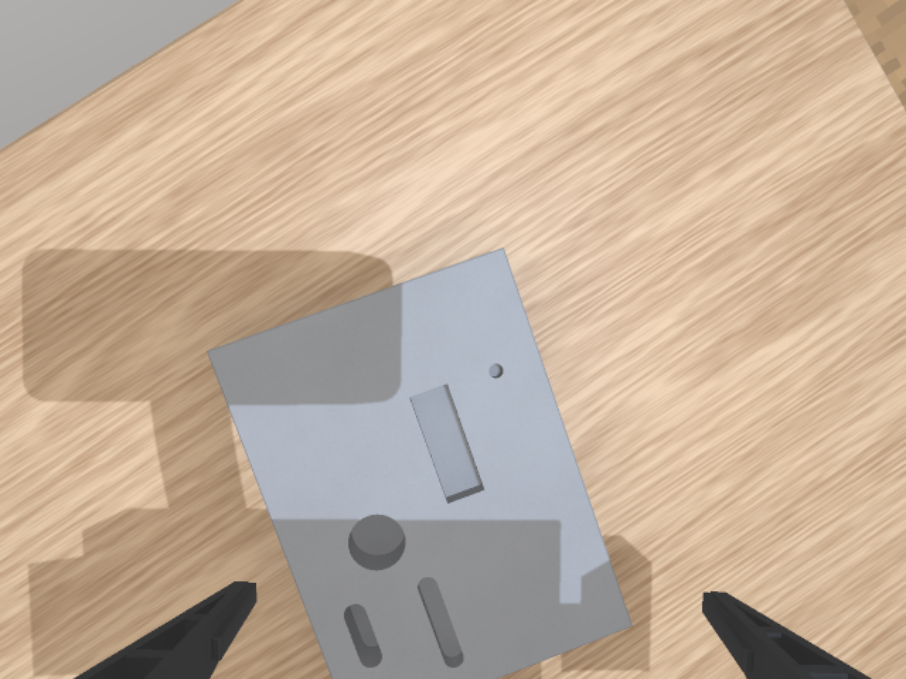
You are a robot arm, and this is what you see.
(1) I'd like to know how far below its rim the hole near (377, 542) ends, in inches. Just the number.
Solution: 0.5
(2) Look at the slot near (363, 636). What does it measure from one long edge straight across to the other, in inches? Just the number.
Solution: 0.3
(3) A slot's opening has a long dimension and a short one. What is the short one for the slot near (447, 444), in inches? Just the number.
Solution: 0.5
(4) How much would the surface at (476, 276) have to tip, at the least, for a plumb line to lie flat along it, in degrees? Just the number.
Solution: 90
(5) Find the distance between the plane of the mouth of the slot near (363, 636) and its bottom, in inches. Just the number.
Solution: 0.5
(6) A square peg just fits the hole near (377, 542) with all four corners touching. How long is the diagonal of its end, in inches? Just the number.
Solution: 0.7
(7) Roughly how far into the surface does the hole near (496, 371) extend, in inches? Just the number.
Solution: 0.2
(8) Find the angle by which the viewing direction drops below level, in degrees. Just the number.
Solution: 84
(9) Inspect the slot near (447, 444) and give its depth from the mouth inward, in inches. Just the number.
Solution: 0.3
